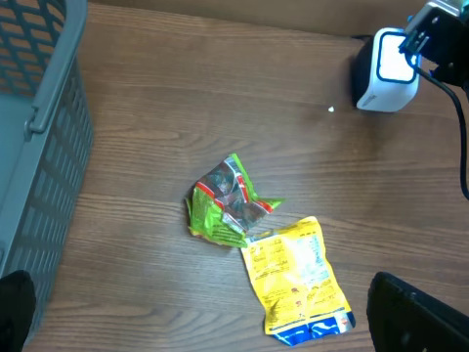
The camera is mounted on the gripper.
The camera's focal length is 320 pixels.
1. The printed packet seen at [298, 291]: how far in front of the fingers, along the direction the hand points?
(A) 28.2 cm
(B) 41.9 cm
(A)
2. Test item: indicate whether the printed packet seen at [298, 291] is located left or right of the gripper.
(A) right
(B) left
(A)
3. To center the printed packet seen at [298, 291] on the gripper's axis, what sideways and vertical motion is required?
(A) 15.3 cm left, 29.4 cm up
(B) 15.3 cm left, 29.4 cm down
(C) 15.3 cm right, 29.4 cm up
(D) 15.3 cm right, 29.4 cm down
(D)
